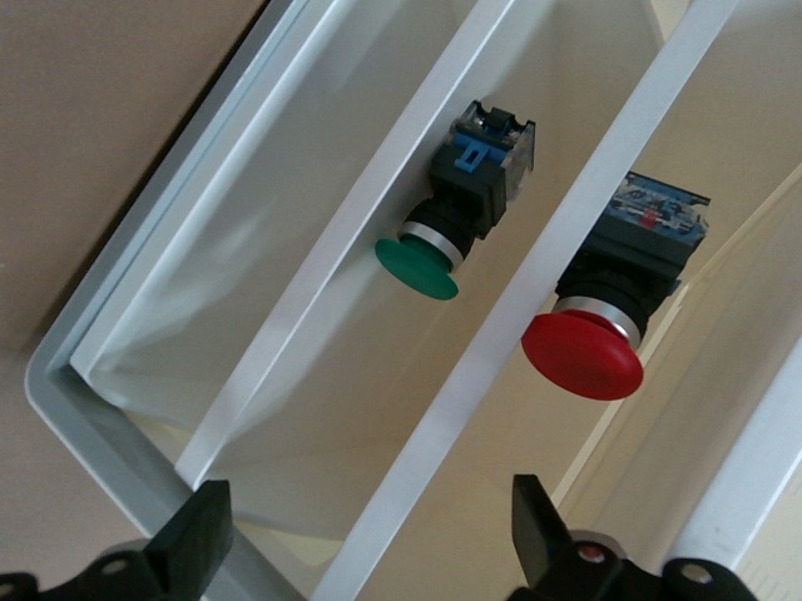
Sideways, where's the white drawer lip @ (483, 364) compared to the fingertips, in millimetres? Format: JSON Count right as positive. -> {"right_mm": 33}
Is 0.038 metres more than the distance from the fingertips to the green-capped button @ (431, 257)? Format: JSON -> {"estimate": false}
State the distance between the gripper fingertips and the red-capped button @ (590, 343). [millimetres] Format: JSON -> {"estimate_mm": 86}
